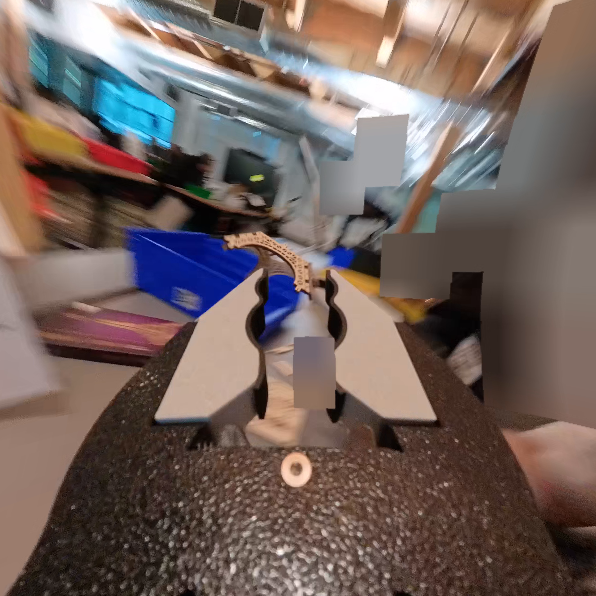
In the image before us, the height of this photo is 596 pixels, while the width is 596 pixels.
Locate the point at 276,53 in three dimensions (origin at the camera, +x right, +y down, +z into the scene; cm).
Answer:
(-25.9, -298.2, 305.0)

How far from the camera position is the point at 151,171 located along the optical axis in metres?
3.76

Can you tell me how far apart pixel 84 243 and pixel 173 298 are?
258.6 centimetres

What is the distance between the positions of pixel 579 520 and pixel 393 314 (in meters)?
0.31

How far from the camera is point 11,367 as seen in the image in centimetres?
19.7

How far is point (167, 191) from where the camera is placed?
10.801 ft

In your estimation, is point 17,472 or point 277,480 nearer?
point 277,480

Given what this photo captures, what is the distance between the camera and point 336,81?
3122 mm

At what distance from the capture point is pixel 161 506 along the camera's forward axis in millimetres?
45

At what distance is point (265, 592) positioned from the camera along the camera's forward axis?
3.7cm

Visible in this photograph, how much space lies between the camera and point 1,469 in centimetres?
17.8

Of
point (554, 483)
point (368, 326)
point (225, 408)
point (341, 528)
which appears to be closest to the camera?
point (341, 528)

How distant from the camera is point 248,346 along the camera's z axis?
0.277 ft

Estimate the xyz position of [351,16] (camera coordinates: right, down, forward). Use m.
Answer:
(0.684, -3.594, 3.193)

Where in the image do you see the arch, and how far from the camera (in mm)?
(274, 251), 181 mm

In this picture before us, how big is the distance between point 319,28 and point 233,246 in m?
4.74

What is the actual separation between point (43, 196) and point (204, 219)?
4.974 feet

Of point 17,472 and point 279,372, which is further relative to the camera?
point 279,372
